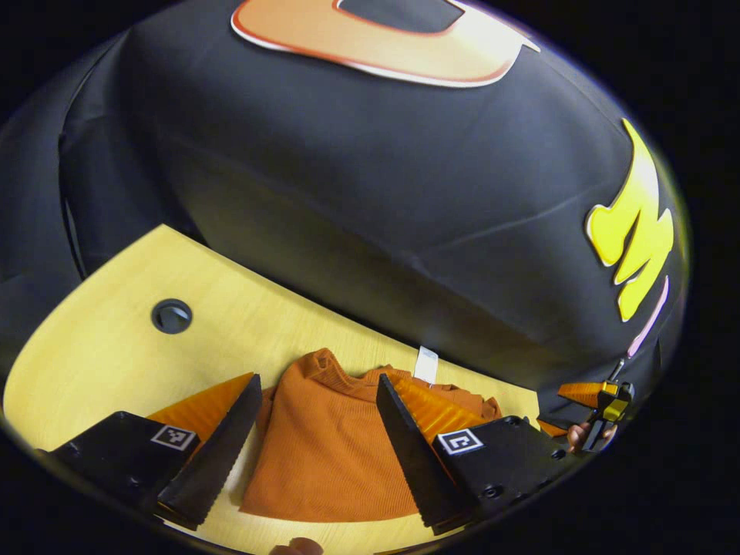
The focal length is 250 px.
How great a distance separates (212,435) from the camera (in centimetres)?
5.7

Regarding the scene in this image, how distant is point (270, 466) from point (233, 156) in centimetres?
35.5

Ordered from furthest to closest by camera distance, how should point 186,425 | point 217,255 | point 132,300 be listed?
point 217,255 > point 132,300 > point 186,425

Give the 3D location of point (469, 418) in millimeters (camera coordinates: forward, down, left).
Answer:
(86, 69, -47)

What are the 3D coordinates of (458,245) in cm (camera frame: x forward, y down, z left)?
(22.1, -3.4, -8.4)

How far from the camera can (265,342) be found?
27.8 cm

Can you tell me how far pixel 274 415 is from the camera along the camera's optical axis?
21.4 centimetres

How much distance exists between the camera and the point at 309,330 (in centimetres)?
32.9

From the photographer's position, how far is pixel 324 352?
0.859ft

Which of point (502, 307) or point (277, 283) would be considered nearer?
point (502, 307)

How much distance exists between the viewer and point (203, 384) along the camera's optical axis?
0.20 m

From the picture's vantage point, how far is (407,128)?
15.7 centimetres

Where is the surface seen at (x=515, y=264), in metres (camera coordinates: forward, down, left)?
(0.227, -0.017, -0.154)

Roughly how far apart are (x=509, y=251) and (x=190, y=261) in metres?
0.41

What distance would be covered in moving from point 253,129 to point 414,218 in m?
0.16

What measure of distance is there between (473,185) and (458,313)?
0.18m

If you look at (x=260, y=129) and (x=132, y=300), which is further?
(x=132, y=300)

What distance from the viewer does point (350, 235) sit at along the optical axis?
0.23 metres

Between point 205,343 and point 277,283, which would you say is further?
point 277,283

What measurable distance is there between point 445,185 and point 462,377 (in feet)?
1.43

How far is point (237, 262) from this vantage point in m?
0.33

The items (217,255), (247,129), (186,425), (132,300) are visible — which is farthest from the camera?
(217,255)

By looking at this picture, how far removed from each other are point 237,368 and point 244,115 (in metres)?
0.30
